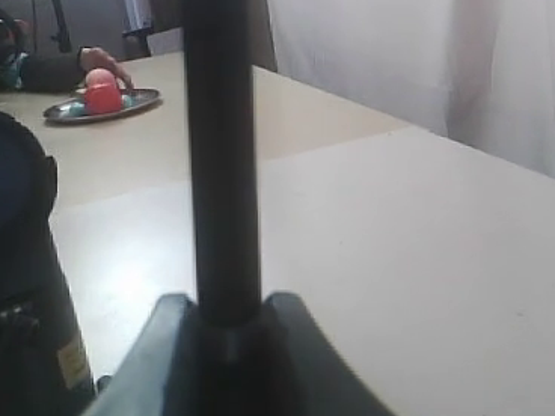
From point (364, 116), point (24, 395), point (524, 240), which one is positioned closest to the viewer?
point (24, 395)

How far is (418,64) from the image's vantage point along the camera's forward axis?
4.525ft

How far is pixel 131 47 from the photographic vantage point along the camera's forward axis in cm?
339.9

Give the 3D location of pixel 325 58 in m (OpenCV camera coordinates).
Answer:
(0.123, -0.387, 1.908)

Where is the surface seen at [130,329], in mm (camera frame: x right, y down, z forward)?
(-128, 105, 646)

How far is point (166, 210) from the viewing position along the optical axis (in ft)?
3.066

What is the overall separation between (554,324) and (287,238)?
29.4 centimetres

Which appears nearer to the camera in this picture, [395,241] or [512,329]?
[512,329]

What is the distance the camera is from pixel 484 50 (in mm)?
1153

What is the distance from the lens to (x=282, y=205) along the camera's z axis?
0.894 metres

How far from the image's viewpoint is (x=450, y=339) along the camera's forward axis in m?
0.573

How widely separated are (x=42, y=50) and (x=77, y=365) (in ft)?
9.720

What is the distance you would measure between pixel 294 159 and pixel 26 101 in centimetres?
111.8

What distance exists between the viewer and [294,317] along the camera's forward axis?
0.355 feet

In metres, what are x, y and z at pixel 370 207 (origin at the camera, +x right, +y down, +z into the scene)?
(0.104, -0.001, 0.851)

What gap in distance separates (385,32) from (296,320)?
145.7 cm

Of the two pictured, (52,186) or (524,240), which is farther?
(524,240)

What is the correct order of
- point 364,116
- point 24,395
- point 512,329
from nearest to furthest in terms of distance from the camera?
point 24,395 < point 512,329 < point 364,116

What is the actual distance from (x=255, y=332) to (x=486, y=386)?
0.444m

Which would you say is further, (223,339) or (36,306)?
(36,306)

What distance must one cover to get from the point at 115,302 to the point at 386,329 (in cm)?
25.9

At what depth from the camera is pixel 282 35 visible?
2251mm

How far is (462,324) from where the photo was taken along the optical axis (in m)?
0.589
